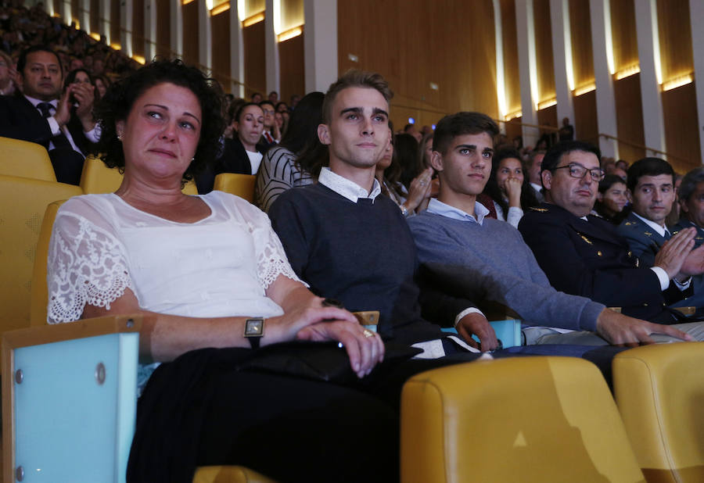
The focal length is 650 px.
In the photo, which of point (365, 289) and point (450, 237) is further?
point (450, 237)

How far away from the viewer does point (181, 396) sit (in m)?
1.01

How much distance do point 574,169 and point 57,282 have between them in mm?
1936

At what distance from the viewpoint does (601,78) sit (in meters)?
9.81

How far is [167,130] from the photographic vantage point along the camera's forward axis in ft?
4.89

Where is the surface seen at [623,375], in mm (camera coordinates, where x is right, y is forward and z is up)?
(477, 1147, -236)

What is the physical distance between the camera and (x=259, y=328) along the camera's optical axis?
115 cm

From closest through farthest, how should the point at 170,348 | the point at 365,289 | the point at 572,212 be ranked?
the point at 170,348 → the point at 365,289 → the point at 572,212

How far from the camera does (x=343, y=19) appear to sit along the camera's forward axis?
9.64 m

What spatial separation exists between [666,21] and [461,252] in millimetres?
8846

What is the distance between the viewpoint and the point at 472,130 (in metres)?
2.25

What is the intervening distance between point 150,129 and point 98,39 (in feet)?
44.0

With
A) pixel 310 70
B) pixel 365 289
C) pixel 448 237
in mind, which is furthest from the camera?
pixel 310 70

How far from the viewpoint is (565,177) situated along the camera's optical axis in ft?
8.24

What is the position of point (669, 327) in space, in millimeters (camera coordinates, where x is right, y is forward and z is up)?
(808, 1658, -220)

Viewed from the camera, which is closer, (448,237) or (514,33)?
(448,237)

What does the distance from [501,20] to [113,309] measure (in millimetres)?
11914

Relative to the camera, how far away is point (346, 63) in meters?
9.49

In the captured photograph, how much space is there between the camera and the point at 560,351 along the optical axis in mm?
1705

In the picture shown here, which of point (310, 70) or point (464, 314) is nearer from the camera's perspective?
point (464, 314)

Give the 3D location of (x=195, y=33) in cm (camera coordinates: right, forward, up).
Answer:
(-277, 1153, 367)

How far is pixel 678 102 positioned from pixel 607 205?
232 inches

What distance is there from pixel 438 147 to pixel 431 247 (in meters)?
0.44
